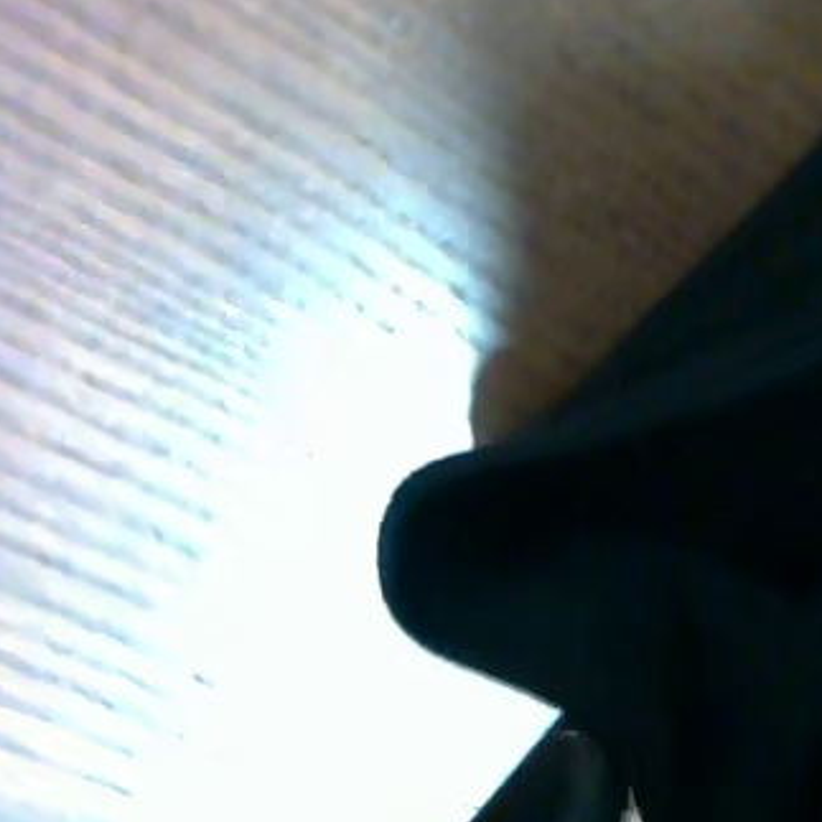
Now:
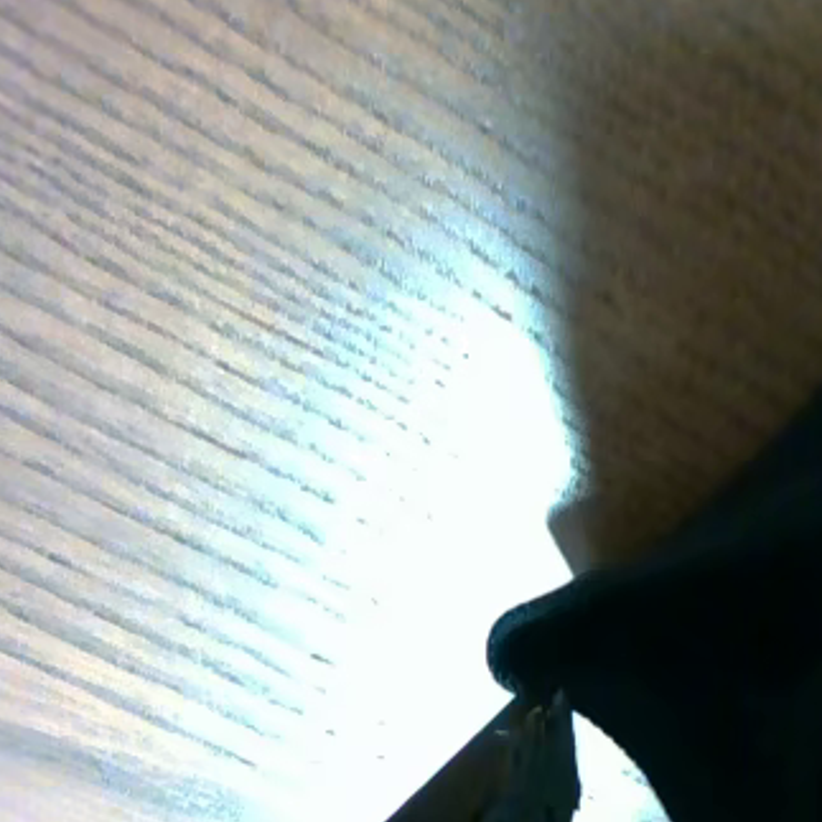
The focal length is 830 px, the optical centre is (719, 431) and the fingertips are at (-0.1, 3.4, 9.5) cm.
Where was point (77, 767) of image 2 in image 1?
out of view
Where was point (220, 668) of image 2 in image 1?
[92, 694]
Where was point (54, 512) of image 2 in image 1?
out of view
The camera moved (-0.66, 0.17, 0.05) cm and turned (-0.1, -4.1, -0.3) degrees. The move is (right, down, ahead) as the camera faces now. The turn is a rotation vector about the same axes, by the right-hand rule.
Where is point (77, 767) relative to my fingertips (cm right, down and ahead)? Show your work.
In image 1: out of view, so can't triangulate
Depth by eye ≈ 13.3 cm
Right of the camera ≈ -10.4 cm
Down from the camera ≈ 5.5 cm
Offset = (right, down, depth) - fingertips = (-10.4, 5.5, 13.3) - (-0.1, 3.4, 9.5) = (-10.3, 2.1, 3.8) cm
Between the fingers? no
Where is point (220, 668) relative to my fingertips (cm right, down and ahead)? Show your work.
In image 1: (92, 694)
Lens distortion: small
Corrected for the turn = (92, 694) rotated by (0.1, 4.1, 0.3) degrees = (180, 677)
Parallax in x = 180 - 220 = -40 px
Pixels from centre = 180 - 719 = -539 px
Depth = (focal length × move right - pixels from centre × move ahead) / parallax = (830 × (-0.66) - (-539) × 0.05) / (-40) = (-547.8 - (-26.95)) / (-40) = -520.85 / (-40) = 13.0 cm
Right of the camera = (x - centre x) × depth / focal length = (220 - 719) × 13.0 / 830 = -7.8 cm
Down from the camera = (y - centre y) × depth / focal length = (668 - 431) × 13.0 / 830 = 3.7 cm
Offset = (right, down, depth) - fingertips = (-7.8, 3.7, 13.0) - (-0.1, 3.4, 9.5) = (-7.7, 0.3, 3.5) cm
Between the fingers? no
